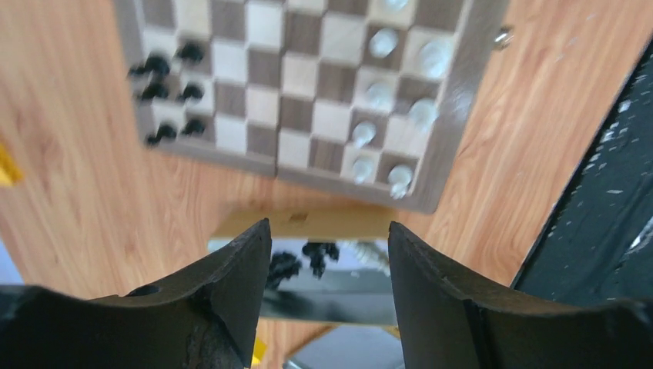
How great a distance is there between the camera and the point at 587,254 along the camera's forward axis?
0.978 ft

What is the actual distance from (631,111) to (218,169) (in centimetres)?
35.5

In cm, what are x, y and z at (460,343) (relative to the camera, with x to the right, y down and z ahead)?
(2.6, 3.2, 6.7)

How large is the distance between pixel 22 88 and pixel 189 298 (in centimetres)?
44.1

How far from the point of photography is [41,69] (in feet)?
1.111

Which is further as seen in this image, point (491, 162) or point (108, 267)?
point (108, 267)

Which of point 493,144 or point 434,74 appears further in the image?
point 493,144

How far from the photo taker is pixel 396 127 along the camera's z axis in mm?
257

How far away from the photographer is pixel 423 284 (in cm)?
9.3

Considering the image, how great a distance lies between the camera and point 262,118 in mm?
279

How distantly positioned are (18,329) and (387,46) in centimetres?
23.4

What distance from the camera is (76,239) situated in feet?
1.537

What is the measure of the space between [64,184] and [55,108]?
10.7 cm

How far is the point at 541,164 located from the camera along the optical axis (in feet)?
0.885

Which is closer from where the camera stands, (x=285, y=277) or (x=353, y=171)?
(x=353, y=171)

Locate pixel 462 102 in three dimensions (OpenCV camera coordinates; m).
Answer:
(0.093, -0.061, 0.238)

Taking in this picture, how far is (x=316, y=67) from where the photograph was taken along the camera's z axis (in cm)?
24.9

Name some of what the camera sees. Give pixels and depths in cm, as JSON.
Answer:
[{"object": "tin", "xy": [339, 224], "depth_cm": 31.1}, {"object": "board", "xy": [308, 101], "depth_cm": 26.3}]
